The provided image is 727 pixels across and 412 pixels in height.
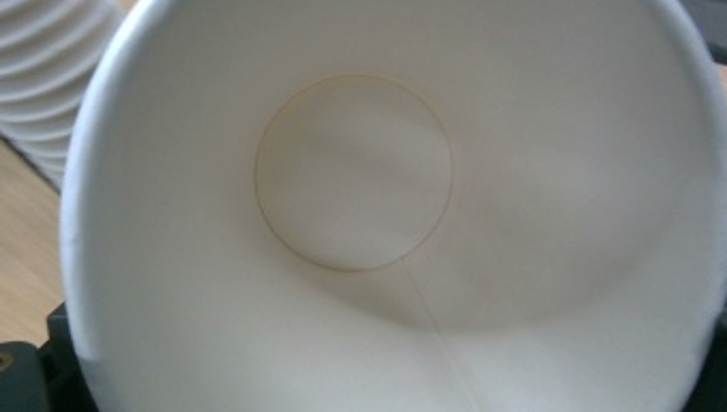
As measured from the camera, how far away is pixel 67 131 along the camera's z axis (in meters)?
0.22

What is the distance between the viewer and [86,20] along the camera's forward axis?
0.20m

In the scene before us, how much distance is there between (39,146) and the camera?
0.752ft

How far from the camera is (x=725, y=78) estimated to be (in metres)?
0.36

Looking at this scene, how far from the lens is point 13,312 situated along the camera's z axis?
0.30 m

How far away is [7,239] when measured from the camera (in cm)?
33.6

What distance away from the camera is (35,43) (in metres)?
0.19

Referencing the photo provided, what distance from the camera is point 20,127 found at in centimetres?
21.9
